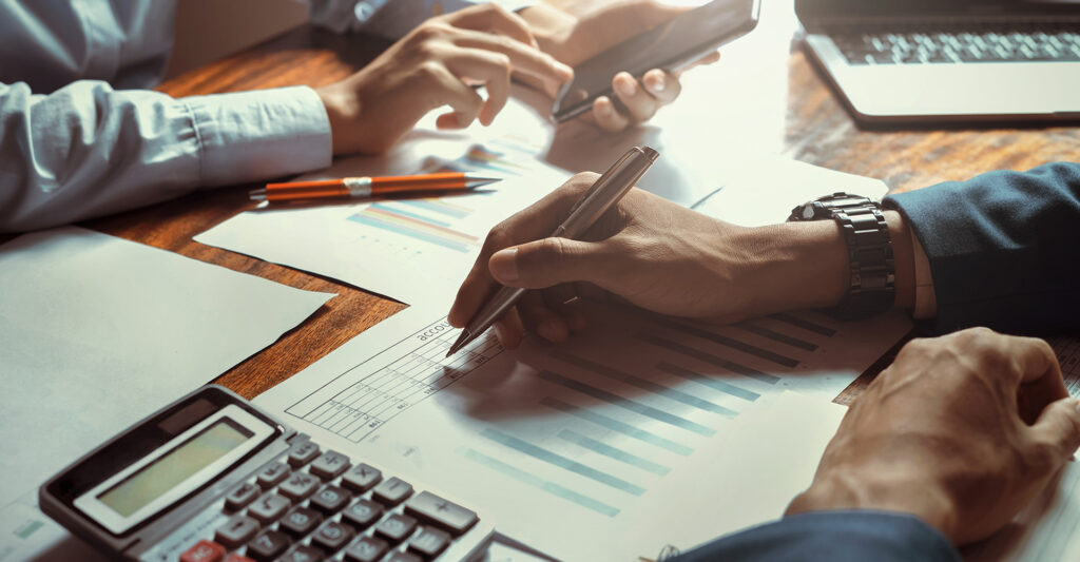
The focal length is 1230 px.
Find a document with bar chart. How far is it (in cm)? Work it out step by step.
Pixel: (571, 413)
Edge pixels: (263, 403), (905, 327)
Size in the image = sqrt((905 - 263)^2 + (403 - 327)^2) = 646 px
True size: about 25.5 cm
Depth = focal length * true size / size in the image = 1230 * 25.5 / 646 = 48.6 cm
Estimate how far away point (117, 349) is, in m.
0.516
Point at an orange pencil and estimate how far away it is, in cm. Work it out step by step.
Pixel: (369, 187)
Edge pixels: (249, 193), (499, 178)
Size in the image = sqrt((499 - 249)^2 + (193 - 178)^2) = 250 px
True size: about 13.2 cm
Depth = focal length * true size / size in the image = 1230 * 13.2 / 250 = 64.9 cm
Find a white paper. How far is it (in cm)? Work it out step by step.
Pixel: (397, 227)
Edge pixels: (195, 239), (565, 178)
Size in the image = sqrt((565 - 195)^2 + (239 - 178)^2) = 375 px
True size: about 18.7 cm
Depth = focal length * true size / size in the image = 1230 * 18.7 / 375 = 61.3 cm
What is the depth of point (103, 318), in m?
0.536
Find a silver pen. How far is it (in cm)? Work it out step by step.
Pixel: (567, 229)
Edge pixels: (448, 356), (649, 149)
Size in the image = sqrt((649 - 448)^2 + (356 - 149)^2) = 289 px
True size: about 12.4 cm
Depth = focal length * true size / size in the image = 1230 * 12.4 / 289 = 52.8 cm
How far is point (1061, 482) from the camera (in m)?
0.437
